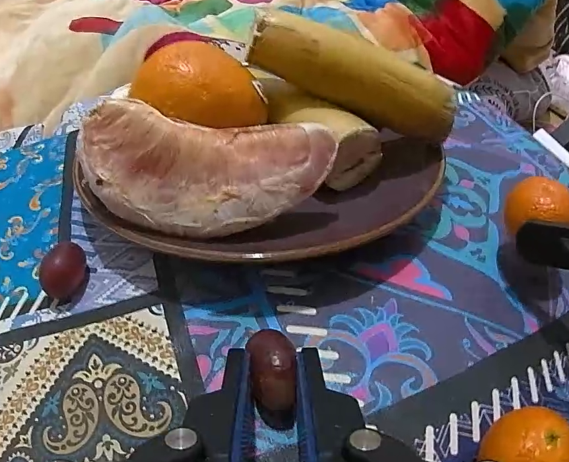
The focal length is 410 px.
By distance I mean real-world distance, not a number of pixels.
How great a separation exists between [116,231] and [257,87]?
0.286 ft

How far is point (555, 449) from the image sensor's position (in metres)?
0.082

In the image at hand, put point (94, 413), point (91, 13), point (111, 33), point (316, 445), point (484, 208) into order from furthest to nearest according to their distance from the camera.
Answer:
point (91, 13), point (111, 33), point (484, 208), point (94, 413), point (316, 445)

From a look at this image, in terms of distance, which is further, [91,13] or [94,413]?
[91,13]

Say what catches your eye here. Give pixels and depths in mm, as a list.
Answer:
- brown plate [274, 246]: 148 mm
- small dark red fruit [272, 391]: 115 mm
- pomelo segment [202, 177]: 150 mm

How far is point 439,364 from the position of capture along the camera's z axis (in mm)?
133

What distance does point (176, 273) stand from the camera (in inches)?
6.40

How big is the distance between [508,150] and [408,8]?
19.83 inches

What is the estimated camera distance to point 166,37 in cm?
39.0

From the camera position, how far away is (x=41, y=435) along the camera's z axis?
108 millimetres

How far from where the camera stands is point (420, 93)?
17.5cm

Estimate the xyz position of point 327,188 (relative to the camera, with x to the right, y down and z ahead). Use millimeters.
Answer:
(20, -21, 194)

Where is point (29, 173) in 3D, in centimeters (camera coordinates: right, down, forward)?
(-15.6, -3.8, 21.3)

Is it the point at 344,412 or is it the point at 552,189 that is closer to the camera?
the point at 344,412

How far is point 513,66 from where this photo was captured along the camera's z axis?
2.114 feet

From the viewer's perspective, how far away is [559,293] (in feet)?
0.522

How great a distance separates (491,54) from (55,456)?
2.270 feet

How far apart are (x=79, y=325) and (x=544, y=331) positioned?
0.632ft
